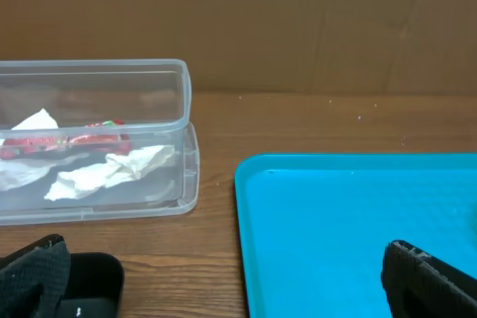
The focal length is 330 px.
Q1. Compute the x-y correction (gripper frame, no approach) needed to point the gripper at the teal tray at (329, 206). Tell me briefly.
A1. The gripper should go 10.8 centimeters right and 15.0 centimeters down.

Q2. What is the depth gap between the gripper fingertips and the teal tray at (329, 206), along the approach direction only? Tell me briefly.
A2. 21.3 centimeters along the approach axis.

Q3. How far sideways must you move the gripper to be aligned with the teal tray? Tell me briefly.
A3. Approximately 10.8 centimeters right.

